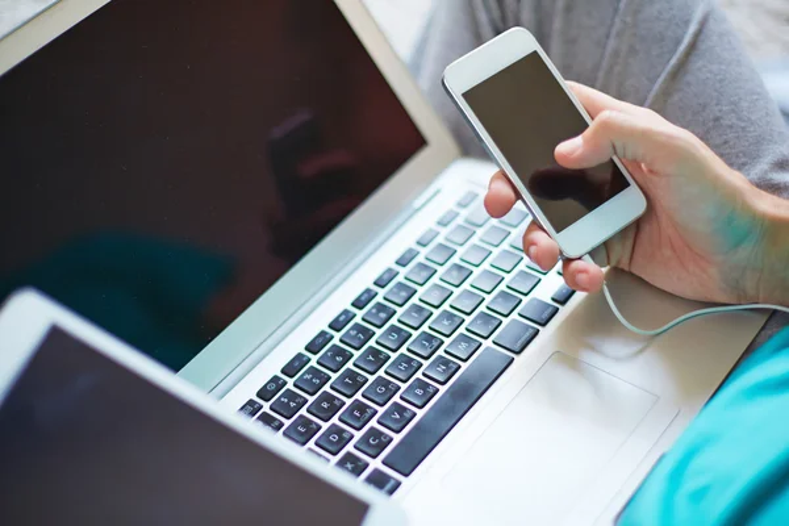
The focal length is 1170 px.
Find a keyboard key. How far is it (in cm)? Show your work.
Location: (447, 412)
Edge pixels: (393, 468), (502, 353)
Span in the image = sqrt((502 - 393)^2 + (468 - 353)^2) = 158 px
Physical span: about 8.2 cm
Distance = focal length * physical span / span in the image = 1170 * 8.2 / 158 = 60.7 cm
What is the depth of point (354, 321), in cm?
65.7
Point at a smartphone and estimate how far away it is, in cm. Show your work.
Location: (533, 136)
Edge pixels: (478, 49), (606, 238)
Span in the image = sqrt((606 - 478)^2 + (238 - 49)^2) = 228 px
Physical span: about 12.5 cm
Distance = focal length * physical span / span in the image = 1170 * 12.5 / 228 = 64.1 cm
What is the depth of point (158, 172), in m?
0.617
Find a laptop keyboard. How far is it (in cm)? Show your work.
Location: (413, 347)
Edge pixels: (308, 447), (526, 221)
Span in the image = sqrt((526 - 308)^2 + (447 - 221)^2) = 314 px
Physical span: about 17.1 cm
Distance = focal length * physical span / span in the image = 1170 * 17.1 / 314 = 63.7 cm
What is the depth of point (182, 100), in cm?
62.3
